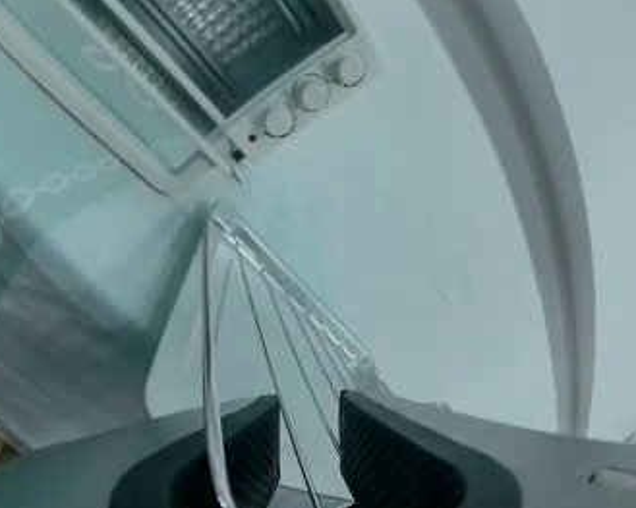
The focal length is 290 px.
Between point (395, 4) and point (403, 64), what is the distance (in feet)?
0.512

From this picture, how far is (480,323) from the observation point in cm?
103.9

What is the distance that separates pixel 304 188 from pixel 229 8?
0.452 metres

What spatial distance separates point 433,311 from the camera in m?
0.986

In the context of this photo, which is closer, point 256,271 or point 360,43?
point 256,271

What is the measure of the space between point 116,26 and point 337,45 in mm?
288

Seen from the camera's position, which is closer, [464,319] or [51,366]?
[51,366]

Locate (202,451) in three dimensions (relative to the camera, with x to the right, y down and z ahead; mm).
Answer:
(-29, 51, 64)

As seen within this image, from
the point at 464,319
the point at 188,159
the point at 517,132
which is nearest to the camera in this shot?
the point at 188,159

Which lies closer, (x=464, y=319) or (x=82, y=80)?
(x=82, y=80)

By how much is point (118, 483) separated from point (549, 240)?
4.077ft

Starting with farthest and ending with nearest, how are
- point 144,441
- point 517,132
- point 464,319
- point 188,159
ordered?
point 464,319 → point 517,132 → point 188,159 → point 144,441

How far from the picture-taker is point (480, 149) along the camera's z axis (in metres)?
0.753

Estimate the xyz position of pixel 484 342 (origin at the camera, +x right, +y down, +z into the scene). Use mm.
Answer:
(682, 368, 1088)

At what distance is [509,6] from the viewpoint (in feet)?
1.605

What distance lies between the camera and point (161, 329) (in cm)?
13.5

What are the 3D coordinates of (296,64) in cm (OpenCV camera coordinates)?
(-2.8, -25.8, 35.4)

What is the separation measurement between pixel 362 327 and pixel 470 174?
60.1 centimetres

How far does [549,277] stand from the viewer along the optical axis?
3.218 ft

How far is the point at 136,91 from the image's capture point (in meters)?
0.249

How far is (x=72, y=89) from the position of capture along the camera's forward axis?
0.446 feet

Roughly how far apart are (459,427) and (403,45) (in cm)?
81.3

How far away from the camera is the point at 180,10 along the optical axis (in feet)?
1.376
